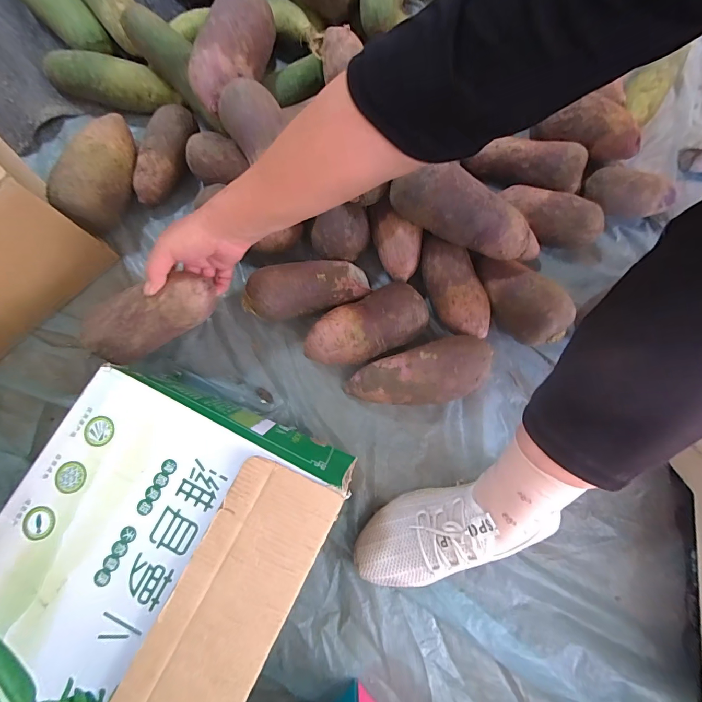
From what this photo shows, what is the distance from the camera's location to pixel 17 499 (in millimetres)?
318

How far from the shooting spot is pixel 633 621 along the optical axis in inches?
17.12

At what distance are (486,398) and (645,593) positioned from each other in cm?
30.1

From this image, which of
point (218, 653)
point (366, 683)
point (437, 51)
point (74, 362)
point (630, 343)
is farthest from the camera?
point (74, 362)

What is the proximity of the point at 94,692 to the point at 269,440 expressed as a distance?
23.2cm

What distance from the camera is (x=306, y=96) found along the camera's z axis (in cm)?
50.3

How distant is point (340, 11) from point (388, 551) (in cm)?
70.3

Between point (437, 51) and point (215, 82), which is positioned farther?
point (215, 82)

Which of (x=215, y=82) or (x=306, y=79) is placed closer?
(x=215, y=82)

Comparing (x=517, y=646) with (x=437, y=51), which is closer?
(x=437, y=51)

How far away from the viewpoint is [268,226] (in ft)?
1.16

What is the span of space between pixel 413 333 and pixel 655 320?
0.23 metres

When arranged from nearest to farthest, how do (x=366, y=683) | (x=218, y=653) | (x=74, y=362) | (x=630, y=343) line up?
1. (x=630, y=343)
2. (x=218, y=653)
3. (x=366, y=683)
4. (x=74, y=362)

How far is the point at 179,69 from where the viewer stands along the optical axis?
18.87 inches

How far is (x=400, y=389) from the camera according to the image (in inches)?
16.73

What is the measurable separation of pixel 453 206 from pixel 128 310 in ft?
1.21

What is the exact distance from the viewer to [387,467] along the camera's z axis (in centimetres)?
45.9

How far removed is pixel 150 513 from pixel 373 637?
290 millimetres

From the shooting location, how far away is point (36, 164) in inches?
20.97

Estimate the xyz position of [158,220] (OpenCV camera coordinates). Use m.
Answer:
(-0.272, -0.185, 0.514)

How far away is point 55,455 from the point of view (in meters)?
0.33

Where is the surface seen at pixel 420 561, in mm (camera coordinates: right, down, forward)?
(73, 223, 385)

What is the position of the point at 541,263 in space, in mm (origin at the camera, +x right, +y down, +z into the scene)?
(266, -122, 508)
